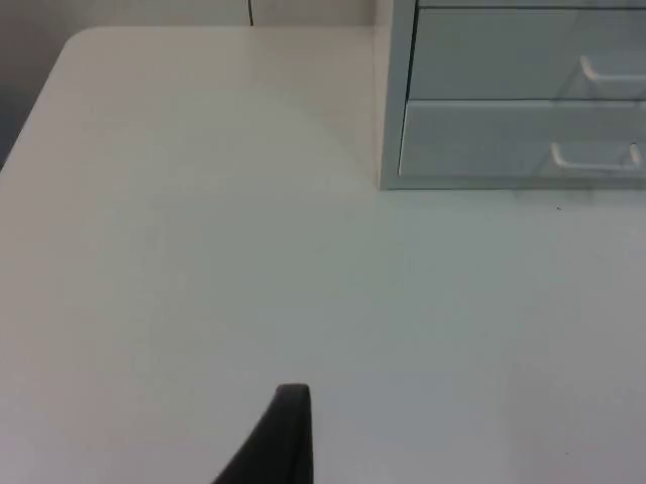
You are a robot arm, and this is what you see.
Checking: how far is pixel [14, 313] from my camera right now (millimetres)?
Around 475 millimetres.
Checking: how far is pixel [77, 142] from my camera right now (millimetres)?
Around 607 millimetres.
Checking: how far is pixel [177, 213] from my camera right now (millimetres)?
Around 545 millimetres.
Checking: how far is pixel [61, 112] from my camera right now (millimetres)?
Around 639 millimetres.
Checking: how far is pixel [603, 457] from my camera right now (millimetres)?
Around 403 millimetres.
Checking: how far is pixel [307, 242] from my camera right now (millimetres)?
Around 523 millimetres.
